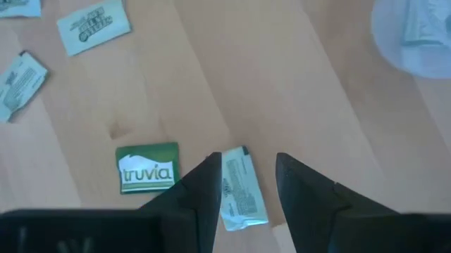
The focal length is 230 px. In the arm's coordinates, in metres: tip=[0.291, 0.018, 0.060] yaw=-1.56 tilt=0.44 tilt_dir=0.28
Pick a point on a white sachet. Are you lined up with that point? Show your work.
White sachet: pixel (238, 193)
Spot straight below the gripper: (249, 155)
Offset right in the image ≈ -0.008 m
Offset up in the image ≈ -0.030 m
Image right, in the arm's axes = (cos(yaw), sin(yaw)) = (cos(-1.56), sin(-1.56)) = (0.011, -1.000)
Image up, in the arm's axes = (-sin(yaw), cos(yaw)) = (1.000, 0.011)
Move = offset right × image right + offset up × image up = -0.008 × (0.011, -1.000) + (-0.030) × (1.000, 0.011) = (-0.030, 0.008) m
New position = tip + move = (0.291, 0.018) + (-0.030, 0.008) = (0.261, 0.026) m
Distance to move = √((-0.030)² + 0.008²) = 0.031 m
Lined up (within 0.02 m)? 0.031 ≥ 0.02, so no
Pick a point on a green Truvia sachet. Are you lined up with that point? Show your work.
Green Truvia sachet: pixel (146, 169)
Spot straight below the gripper: (249, 155)
Offset right in the image ≈ -0.083 m
Offset up in the image ≈ -0.011 m
Image right, in the arm's axes = (cos(yaw), sin(yaw)) = (cos(-1.56), sin(-1.56)) = (0.011, -1.000)
Image up, in the arm's axes = (-sin(yaw), cos(yaw)) = (1.000, 0.011)
Move = offset right × image right + offset up × image up = -0.083 × (0.011, -1.000) + (-0.011) × (1.000, 0.011) = (-0.012, 0.083) m
New position = tip + move = (0.291, 0.018) + (-0.012, 0.083) = (0.279, 0.101) m
Distance to move = √((-0.012)² + 0.083²) = 0.084 m
Lined up (within 0.02 m)? 0.084 ≥ 0.02, so no
